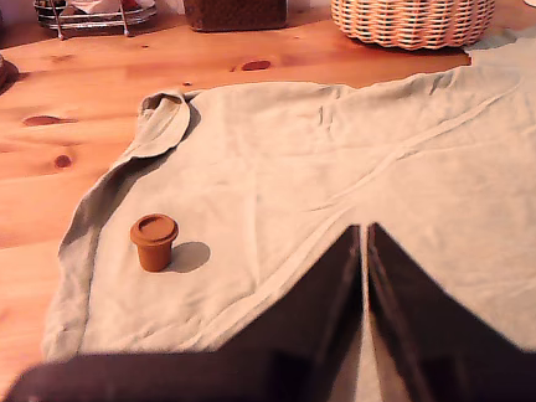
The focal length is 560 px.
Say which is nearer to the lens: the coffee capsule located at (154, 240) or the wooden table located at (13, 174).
The coffee capsule is nearer.
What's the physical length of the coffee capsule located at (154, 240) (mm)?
Maybe 39 mm.
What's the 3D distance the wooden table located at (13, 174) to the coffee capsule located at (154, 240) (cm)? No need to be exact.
I get 19 cm.
